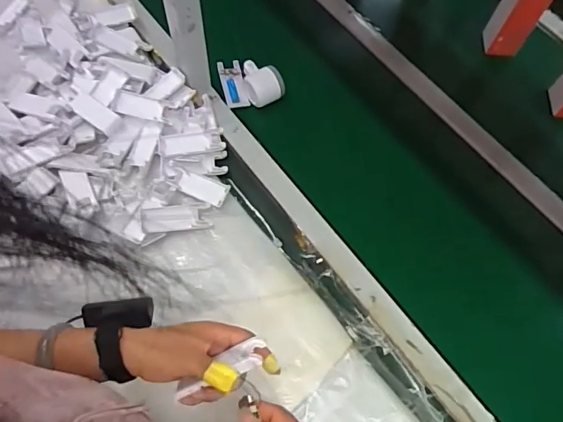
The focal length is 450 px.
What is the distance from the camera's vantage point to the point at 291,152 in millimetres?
816

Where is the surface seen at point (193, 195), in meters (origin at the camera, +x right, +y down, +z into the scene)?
(-0.136, -0.025, 0.703)

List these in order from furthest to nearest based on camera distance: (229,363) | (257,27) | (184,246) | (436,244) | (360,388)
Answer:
(257,27) > (436,244) > (184,246) > (360,388) > (229,363)

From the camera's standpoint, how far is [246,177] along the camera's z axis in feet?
2.388

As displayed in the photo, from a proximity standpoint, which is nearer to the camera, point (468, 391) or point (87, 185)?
point (468, 391)

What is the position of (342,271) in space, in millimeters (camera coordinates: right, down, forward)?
(91, 90, 675)

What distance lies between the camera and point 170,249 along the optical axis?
671 millimetres

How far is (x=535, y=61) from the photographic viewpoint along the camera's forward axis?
0.909 meters

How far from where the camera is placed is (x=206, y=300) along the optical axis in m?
0.646

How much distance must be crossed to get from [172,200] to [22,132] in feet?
0.841

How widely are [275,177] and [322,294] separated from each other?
20.8 centimetres

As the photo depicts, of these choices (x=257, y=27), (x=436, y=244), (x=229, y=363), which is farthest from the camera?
(x=257, y=27)

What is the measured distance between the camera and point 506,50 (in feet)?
2.861

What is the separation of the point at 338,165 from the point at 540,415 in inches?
19.46

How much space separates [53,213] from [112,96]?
21.7 cm

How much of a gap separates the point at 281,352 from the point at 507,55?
730mm

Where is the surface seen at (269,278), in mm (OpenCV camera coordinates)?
(-17, 99, 663)

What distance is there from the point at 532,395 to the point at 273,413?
18.14 inches

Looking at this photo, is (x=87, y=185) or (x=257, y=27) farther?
(x=257, y=27)

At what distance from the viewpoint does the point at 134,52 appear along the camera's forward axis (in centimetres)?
80.7

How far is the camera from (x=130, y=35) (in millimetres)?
821

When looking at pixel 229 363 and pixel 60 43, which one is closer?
pixel 229 363

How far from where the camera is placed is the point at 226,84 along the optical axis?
0.819 m
